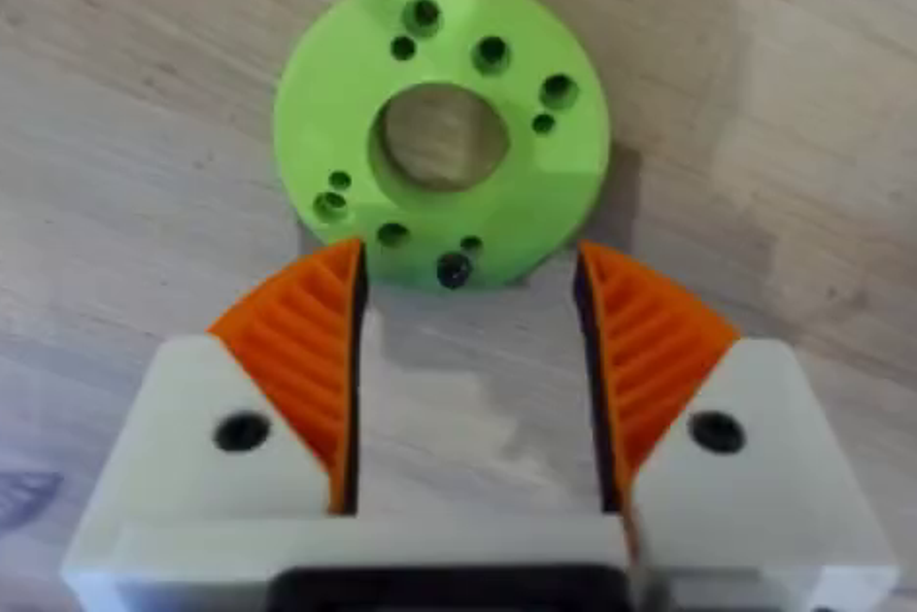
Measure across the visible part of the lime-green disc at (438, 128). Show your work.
True size ≈ 8.5 cm
Endpoints: (325, 15), (557, 247)
Size in the image = √((557 − 325)² + (247 − 15)²) = 328 px
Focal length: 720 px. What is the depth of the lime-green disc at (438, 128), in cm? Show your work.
Depth = focal length × true size / size in the image = 720 × 8.5 / 328 = 18.7 cm
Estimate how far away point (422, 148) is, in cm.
20.1
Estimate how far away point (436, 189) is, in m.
0.206
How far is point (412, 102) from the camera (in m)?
0.196
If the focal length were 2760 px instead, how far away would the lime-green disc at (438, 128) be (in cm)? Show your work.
Depth = focal length × true size / size in the image = 2760 × 8.5 / 328 = 71.5 cm
